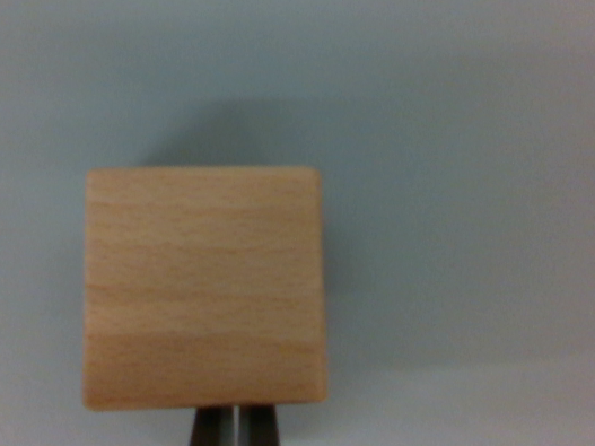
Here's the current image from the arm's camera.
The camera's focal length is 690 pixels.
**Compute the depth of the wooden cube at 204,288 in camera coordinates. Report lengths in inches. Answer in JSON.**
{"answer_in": 4.5}

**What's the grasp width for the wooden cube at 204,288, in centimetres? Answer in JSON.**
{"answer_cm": 3.9}

